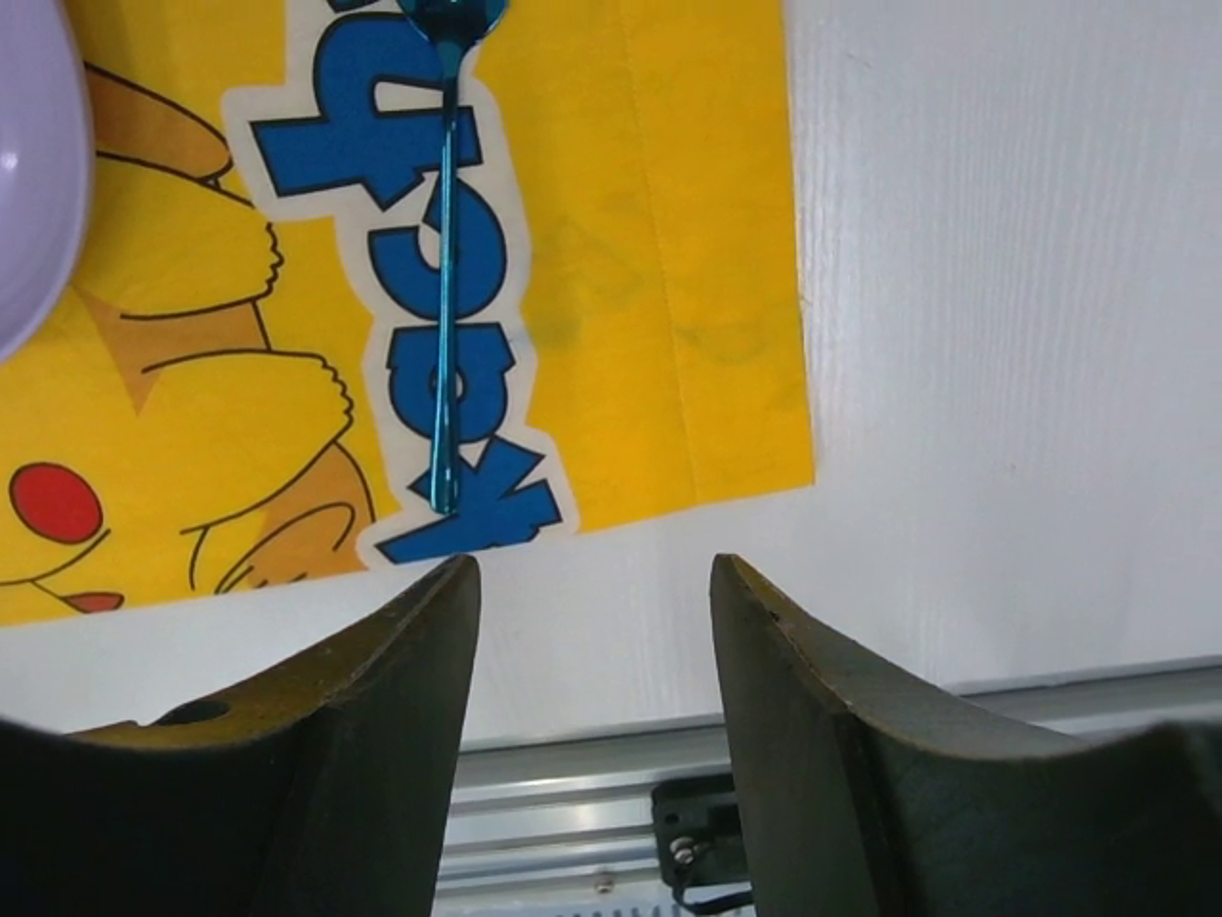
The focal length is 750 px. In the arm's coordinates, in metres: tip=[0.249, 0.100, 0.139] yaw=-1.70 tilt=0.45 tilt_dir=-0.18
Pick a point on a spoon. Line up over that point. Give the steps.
Spoon: pixel (451, 37)
Going straight down, the gripper lands at: (589, 376)
Offset right in the picture: about -0.039 m
Offset up in the picture: about 0.104 m
Picture right, in the arm's axes = (cos(yaw), sin(yaw)) = (cos(-1.70), sin(-1.70)) = (-0.129, -0.992)
Picture up, in the arm's axes = (-sin(yaw), cos(yaw)) = (0.992, -0.129)
Move = offset right * picture right + offset up * picture up = -0.039 * (-0.129, -0.992) + 0.104 * (0.992, -0.129) = (0.108, 0.025) m
Goal = tip + move = (0.249, 0.100) + (0.108, 0.025) = (0.357, 0.125) m
Length of the move = sqrt(0.108^2 + 0.025^2) = 0.111 m
Lined up before moving (within 0.02 m)? 0.111 >= 0.02, so no
